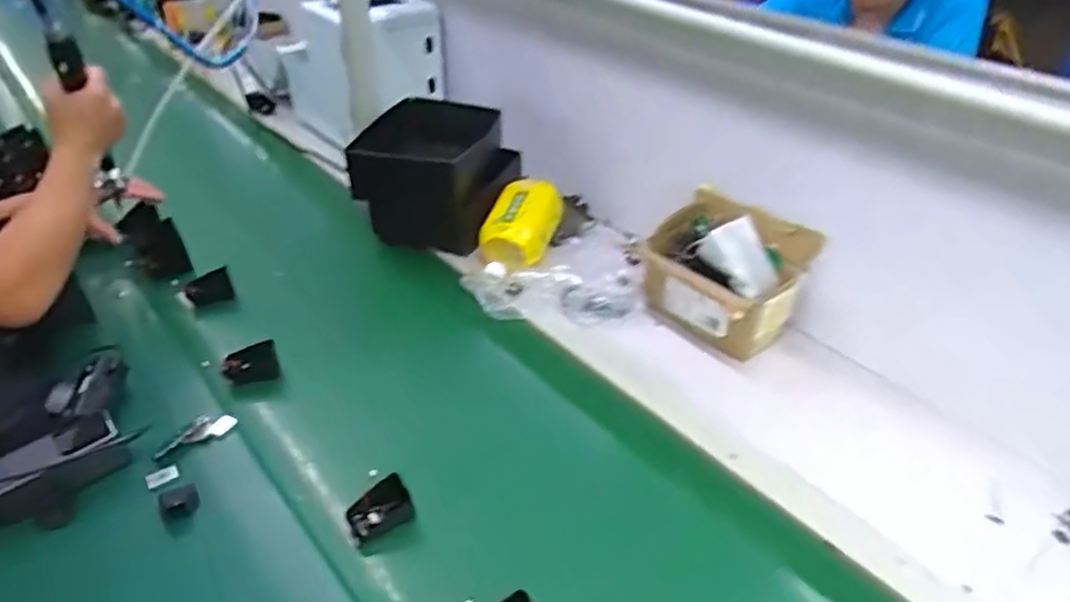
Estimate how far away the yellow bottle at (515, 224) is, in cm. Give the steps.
Edge pixels: (549, 181), (507, 268)
True span ≈ 15.4 cm
Apparent span = √((549 - 507)² + (268 - 181)²) = 97 px
Focal length ≈ 690 px
Distance from the camera = focal length · true span / apparent span = 690 · 15.4 / 97 = 109.5 cm
